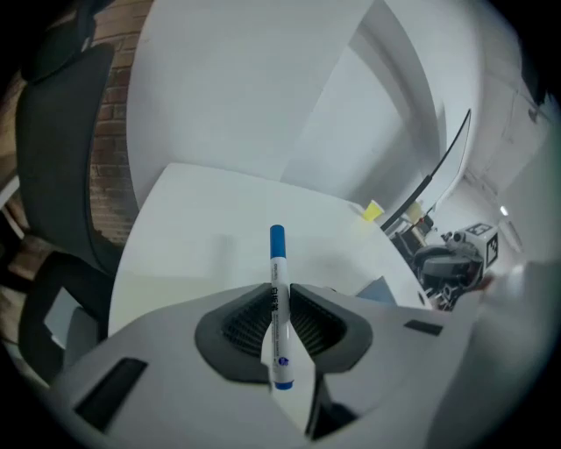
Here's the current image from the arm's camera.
Point column 171, row 274 sits 110 mm from the camera.
The Euclidean distance from point column 171, row 274 to point column 366, row 201 measures 1125 mm.
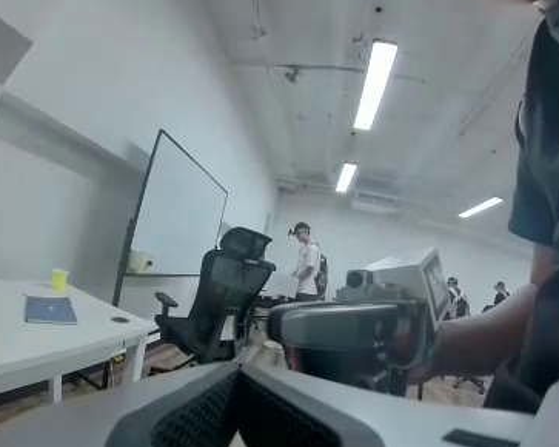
Point column 325, row 110 sits 2584 mm from the camera.
The Euclidean distance from point column 399, row 178 to point column 444, row 179 measures 715 mm.
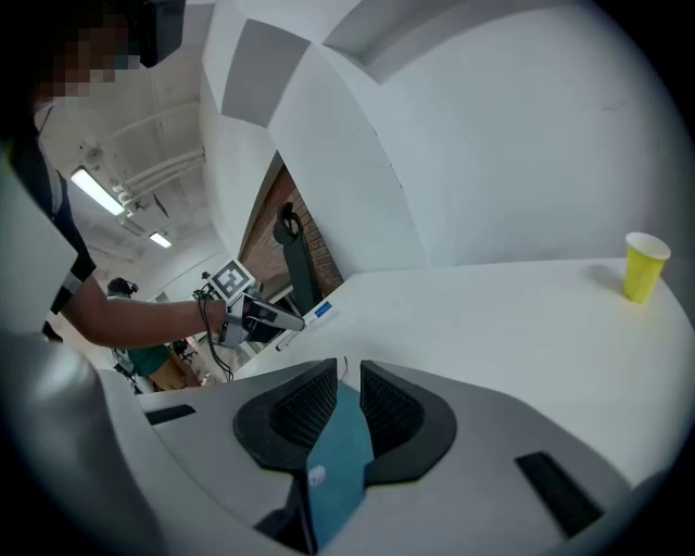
Point column 475, row 375 sits 136 mm from the camera.
The Euclidean distance from point column 475, row 375 to point column 343, row 159 measures 441 mm.
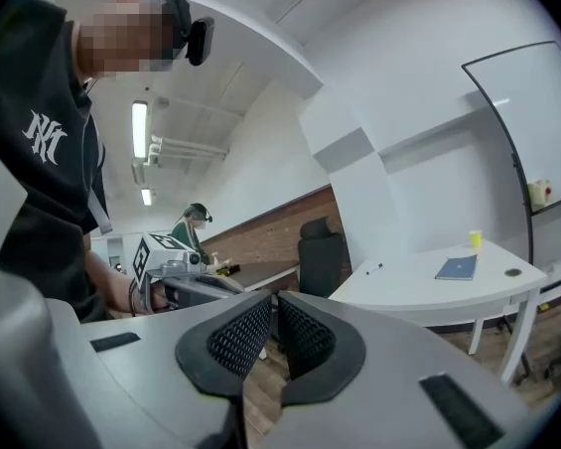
Point column 334, row 211 sits 1090 mm from the camera.
The Euclidean distance from point column 309, row 126 to point column 334, row 211 measures 614 mm.
